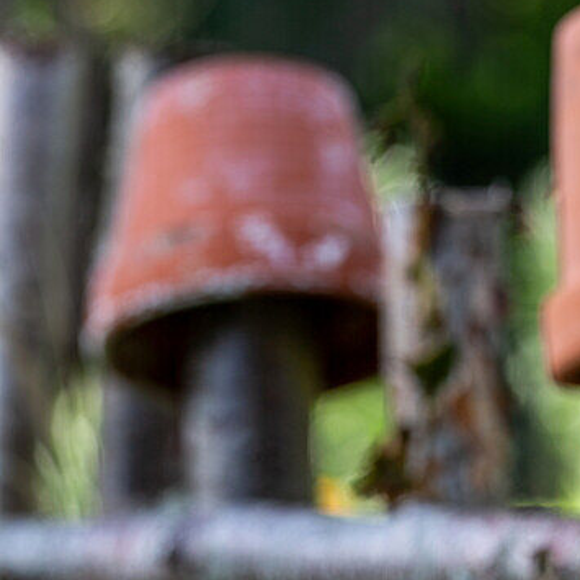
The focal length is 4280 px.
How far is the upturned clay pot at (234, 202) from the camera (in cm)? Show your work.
Edges: (174, 71), (174, 389)
Actual size ~ 12.7 cm
Size in the image = 389 - 71 = 318 px
Depth = focal length * actual size / size in the image = 4280 * 12.7 / 318 = 170.9 cm
